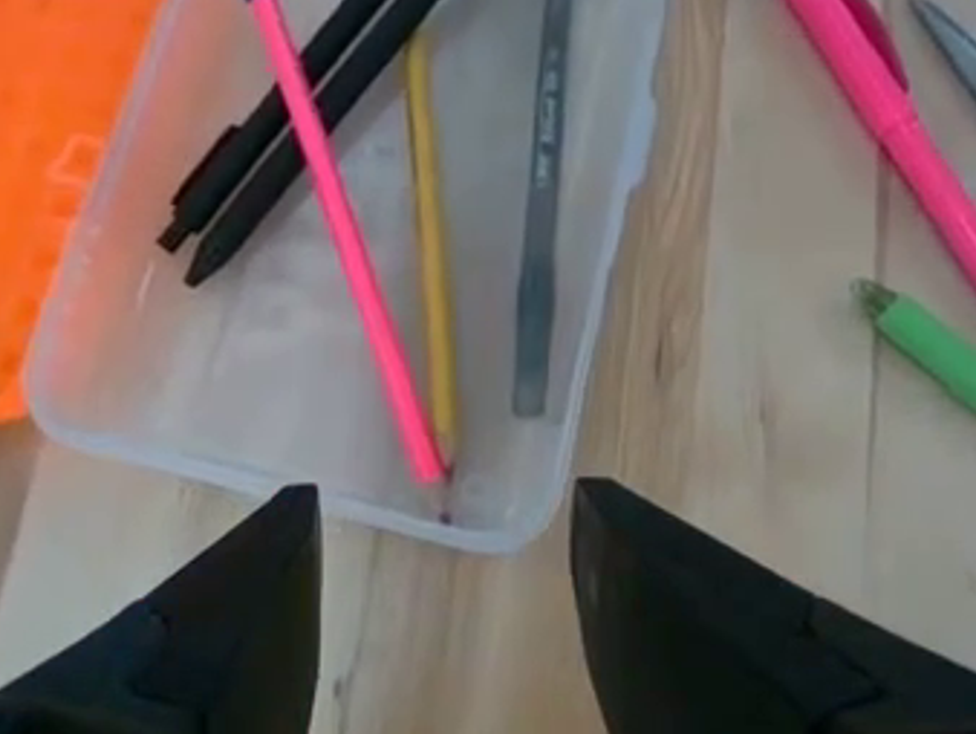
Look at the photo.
Query: Turn this photo 90° to the right: does the yellow pencil at pixel (425, 154) end up above or below the pink pen at pixel (835, 13)?
Result: above
Query: Suppose the yellow pencil at pixel (425, 154) got nudged directly toward the pink pen at pixel (835, 13). Would it move to the left or right in the image?
Result: right
